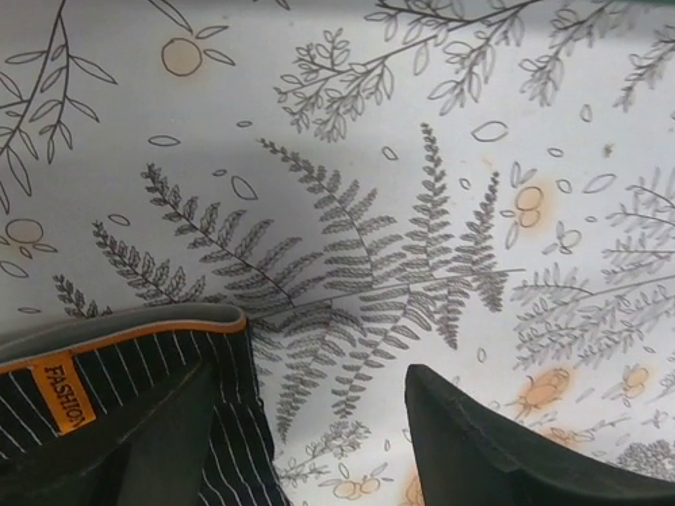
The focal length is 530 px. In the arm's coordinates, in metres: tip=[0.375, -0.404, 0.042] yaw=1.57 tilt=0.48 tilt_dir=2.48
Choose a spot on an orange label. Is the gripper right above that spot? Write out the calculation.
Orange label: pixel (57, 379)
Where the gripper would land: (291, 343)
Gap right in the image: about -0.065 m
Gap up in the image: about 0.005 m (as if seen from straight overhead; perspective puts the point's pixel below the landing spot)
Image right, in the arm's axes = (cos(yaw), sin(yaw)) = (cos(1.57), sin(1.57)) = (0.001, 1.000)
Image up, in the arm's axes = (-sin(yaw), cos(yaw)) = (-1.000, 0.001)
Move = gap right * image right + gap up * image up = -0.065 * (0.001, 1.000) + 0.005 * (-1.000, 0.001) = (-0.005, -0.065) m
Goal = tip + move = (0.375, -0.404) + (-0.005, -0.065) = (0.370, -0.469) m
Length of the move = sqrt((-0.005)^2 + (-0.065)^2) = 0.065 m
Lined up (within 0.02 m)? 0.065 >= 0.02, so no
